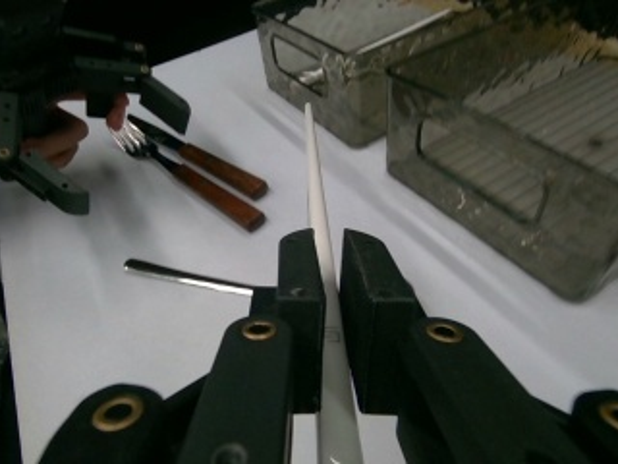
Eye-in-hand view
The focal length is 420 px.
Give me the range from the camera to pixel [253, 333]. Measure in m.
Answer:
about 0.067 metres
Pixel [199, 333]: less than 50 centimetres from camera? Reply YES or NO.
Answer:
YES
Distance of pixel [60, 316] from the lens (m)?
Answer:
about 0.251 metres
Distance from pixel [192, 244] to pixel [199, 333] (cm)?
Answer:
about 7.1 centimetres
